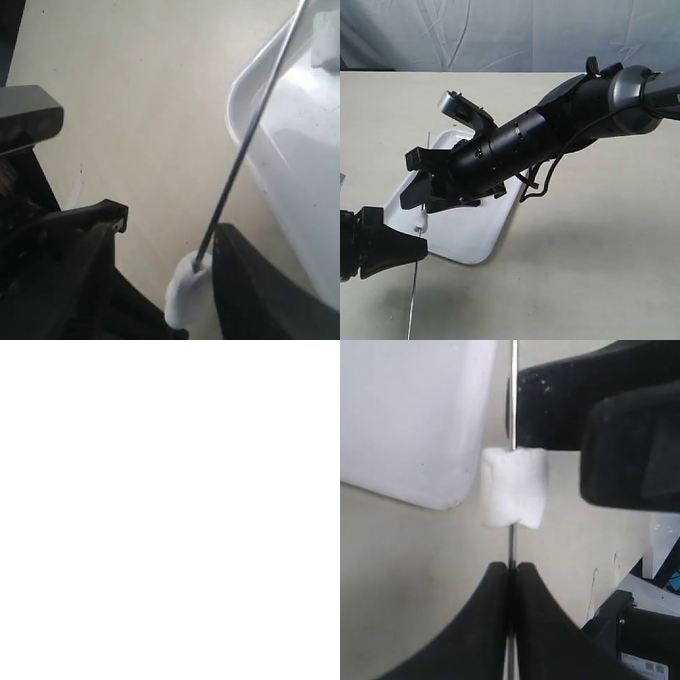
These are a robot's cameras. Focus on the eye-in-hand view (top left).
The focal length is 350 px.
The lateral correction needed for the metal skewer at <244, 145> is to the right.
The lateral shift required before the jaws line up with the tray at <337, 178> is 9.2 centimetres to the right.
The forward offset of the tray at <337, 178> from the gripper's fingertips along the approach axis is 6.7 centimetres.
